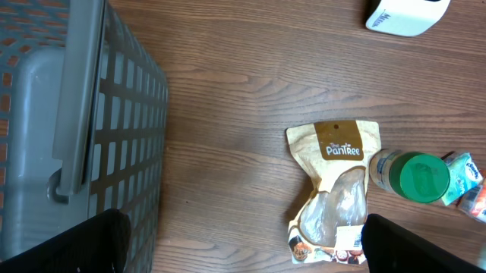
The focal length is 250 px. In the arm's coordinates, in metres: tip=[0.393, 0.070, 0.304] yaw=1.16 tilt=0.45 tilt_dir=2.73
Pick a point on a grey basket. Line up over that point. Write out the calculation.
Grey basket: pixel (85, 95)
Spot straight below the gripper: (243, 155)
Gap right in the picture ≈ -0.085 m
Gap up in the picture ≈ 0.055 m
Picture right, in the arm's axes = (cos(yaw), sin(yaw)) = (cos(1.16), sin(1.16)) = (0.399, 0.917)
Picture up, in the arm's axes = (-sin(yaw), cos(yaw)) = (-0.917, 0.399)
Move = gap right × picture right + gap up × picture up = -0.085 × (0.399, 0.917) + 0.055 × (-0.917, 0.399) = (-0.084, -0.056) m
Target = tip + move = (0.393, 0.070) + (-0.084, -0.056) = (0.309, 0.014) m
Distance to move = √((-0.084)² + (-0.056)²) = 0.101 m
Already lined up (within 0.02 m)? 0.101 ≥ 0.02, so no
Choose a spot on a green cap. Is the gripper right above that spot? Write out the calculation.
Green cap: pixel (419, 171)
Spot straight below the gripper: (243, 155)
Gap right in the picture ≈ 0.233 m
Gap up in the picture ≈ -0.011 m
Picture right, in the arm's axes = (cos(yaw), sin(yaw)) = (cos(1.16), sin(1.16)) = (0.399, 0.917)
Picture up, in the arm's axes = (-sin(yaw), cos(yaw)) = (-0.917, 0.399)
Move = gap right × picture right + gap up × picture up = 0.233 × (0.399, 0.917) + (-0.011) × (-0.917, 0.399) = (0.103, 0.209) m
Target = tip + move = (0.393, 0.070) + (0.103, 0.209) = (0.496, 0.279) m
Distance to move = √(0.103² + 0.209²) = 0.233 m
Lined up (within 0.02 m)? 0.233 ≥ 0.02, so no
